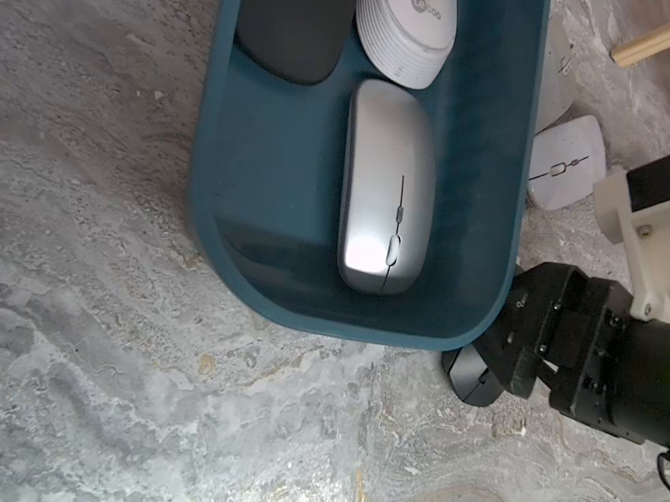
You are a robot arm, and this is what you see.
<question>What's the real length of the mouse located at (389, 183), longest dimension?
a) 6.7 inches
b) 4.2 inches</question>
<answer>b</answer>
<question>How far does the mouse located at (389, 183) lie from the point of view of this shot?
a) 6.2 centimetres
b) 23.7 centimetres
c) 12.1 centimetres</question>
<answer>b</answer>
